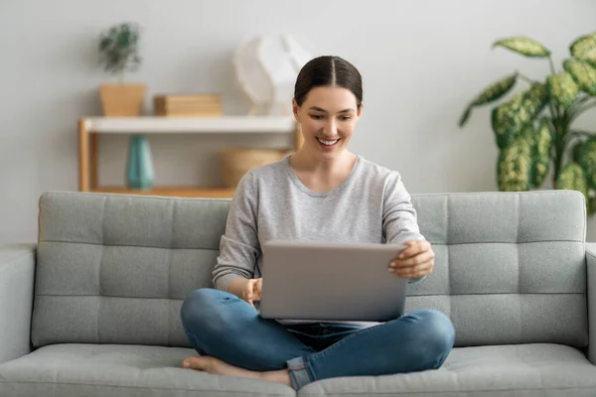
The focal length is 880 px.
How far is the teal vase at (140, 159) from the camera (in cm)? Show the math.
Edge pixels: (140, 135), (140, 189)
Physical size ≈ 25.3 cm
Size in pixels = 189 - 135 = 54 px
Distance from the camera = focal length · physical size / size in pixels = 880 · 25.3 / 54 = 412.3 cm
